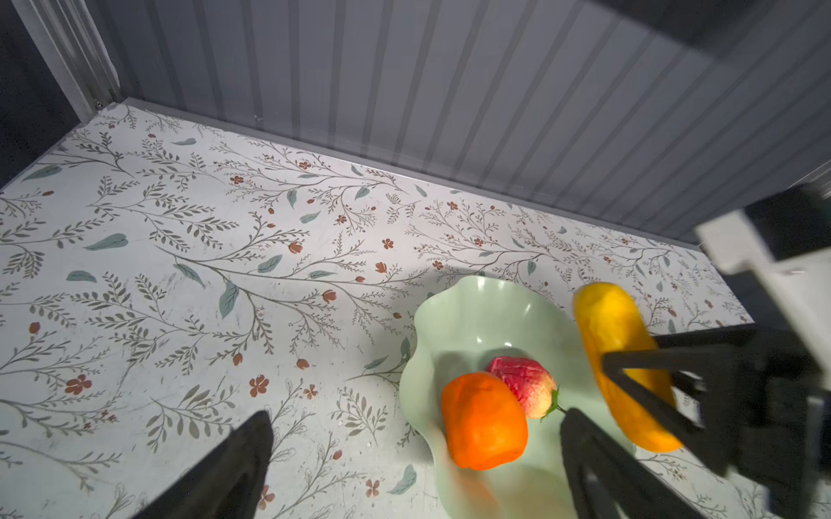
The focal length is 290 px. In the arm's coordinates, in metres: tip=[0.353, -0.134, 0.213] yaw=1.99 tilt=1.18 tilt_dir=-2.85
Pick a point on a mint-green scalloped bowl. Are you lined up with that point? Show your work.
Mint-green scalloped bowl: pixel (486, 319)
Going straight down, the gripper lands at: (346, 485)
Gap right in the picture ≈ 0.136 m
Gap up in the picture ≈ 0.144 m
Picture right, in the arm's axes = (cos(yaw), sin(yaw)) = (cos(1.99), sin(1.99)) = (-0.407, 0.913)
Picture up, in the arm's axes = (-sin(yaw), cos(yaw)) = (-0.913, -0.407)
Move = gap right * picture right + gap up * picture up = 0.136 * (-0.407, 0.913) + 0.144 * (-0.913, -0.407) = (-0.187, 0.066) m
New position = tip + move = (0.353, -0.134) + (-0.187, 0.066) = (0.166, -0.068) m
Distance to move = sqrt((-0.187)^2 + 0.066^2) = 0.198 m
Lined up (within 0.02 m)? 0.198 >= 0.02, so no
